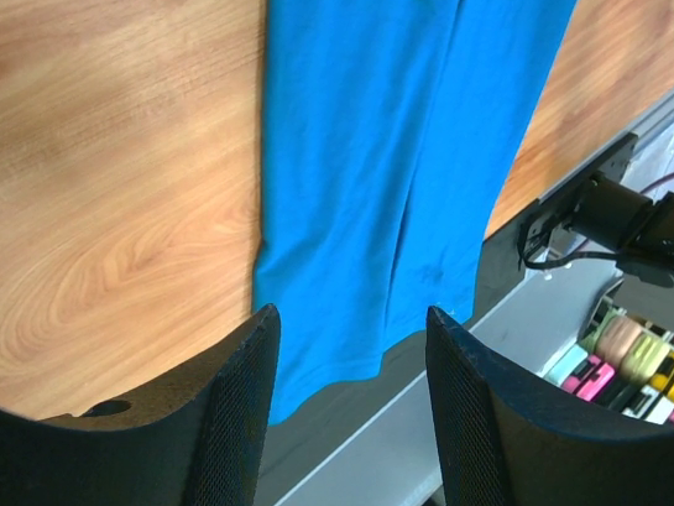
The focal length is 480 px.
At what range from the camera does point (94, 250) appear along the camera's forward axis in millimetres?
186

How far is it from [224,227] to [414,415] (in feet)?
1.24

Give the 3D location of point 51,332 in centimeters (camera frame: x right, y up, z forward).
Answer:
(-11.3, -3.1, 19.3)

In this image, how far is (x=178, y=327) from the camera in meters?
0.24

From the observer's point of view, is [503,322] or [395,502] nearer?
[503,322]

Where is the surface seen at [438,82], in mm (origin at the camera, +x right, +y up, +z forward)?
(54, 91, 254)

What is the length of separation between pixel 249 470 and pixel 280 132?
14.1cm

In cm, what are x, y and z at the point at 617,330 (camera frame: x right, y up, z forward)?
(240.2, -66.7, 401.3)

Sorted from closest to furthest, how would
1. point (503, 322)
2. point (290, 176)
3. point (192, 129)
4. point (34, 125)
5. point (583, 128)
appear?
point (34, 125) → point (192, 129) → point (290, 176) → point (583, 128) → point (503, 322)

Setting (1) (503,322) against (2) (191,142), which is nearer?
(2) (191,142)

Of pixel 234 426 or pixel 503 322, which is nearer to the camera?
pixel 234 426

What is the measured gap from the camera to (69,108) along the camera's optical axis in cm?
15.5

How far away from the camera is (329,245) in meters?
0.27

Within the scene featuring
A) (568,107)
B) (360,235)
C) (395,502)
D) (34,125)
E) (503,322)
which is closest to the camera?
(34,125)

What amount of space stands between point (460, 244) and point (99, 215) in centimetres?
26.2

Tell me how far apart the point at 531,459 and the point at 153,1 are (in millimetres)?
164

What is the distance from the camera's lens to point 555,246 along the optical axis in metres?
0.51

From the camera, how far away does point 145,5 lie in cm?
15.3

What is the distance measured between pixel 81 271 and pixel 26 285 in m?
0.02

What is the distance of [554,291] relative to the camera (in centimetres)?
64.0

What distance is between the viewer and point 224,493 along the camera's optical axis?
0.09 meters

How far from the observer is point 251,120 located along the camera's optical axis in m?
0.20

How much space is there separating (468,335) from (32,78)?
0.474 feet
